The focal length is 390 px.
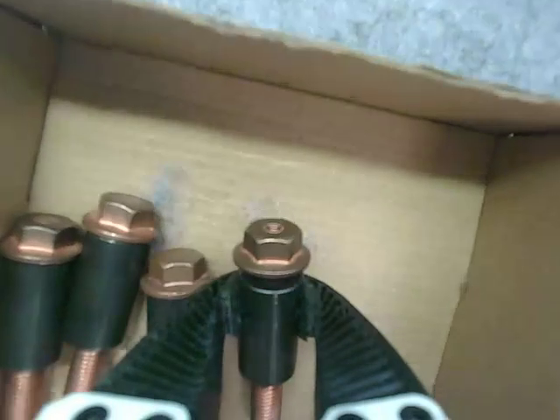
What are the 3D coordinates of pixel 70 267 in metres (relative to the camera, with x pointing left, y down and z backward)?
(0.062, 0.016, -0.112)

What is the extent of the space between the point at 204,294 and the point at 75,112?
0.067 m

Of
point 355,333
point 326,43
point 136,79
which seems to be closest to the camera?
point 326,43

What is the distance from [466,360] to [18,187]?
5.65 inches

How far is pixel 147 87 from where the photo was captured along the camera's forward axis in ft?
0.392

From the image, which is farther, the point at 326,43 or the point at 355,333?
the point at 355,333

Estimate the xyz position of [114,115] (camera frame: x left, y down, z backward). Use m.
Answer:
(0.053, -0.029, -0.120)

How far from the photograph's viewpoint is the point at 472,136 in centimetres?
12.9

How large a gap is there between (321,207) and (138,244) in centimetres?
5.7

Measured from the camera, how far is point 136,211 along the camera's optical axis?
10.7 cm

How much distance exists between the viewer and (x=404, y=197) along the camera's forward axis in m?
0.131

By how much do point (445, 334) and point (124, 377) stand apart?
0.106 metres

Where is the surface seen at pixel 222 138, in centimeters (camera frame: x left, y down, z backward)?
(2.1, -2.3, -12.3)

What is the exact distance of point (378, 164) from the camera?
128mm

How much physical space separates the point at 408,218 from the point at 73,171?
10.7 cm

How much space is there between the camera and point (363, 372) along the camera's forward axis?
86 millimetres

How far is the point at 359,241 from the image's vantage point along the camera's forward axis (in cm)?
13.2

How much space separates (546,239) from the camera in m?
0.103

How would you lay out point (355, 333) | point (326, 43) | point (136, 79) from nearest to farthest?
point (326, 43)
point (355, 333)
point (136, 79)

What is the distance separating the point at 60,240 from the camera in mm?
108

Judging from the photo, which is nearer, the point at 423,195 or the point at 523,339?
the point at 523,339

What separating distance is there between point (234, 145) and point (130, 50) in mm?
40

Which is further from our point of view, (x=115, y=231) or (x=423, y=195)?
(x=423, y=195)
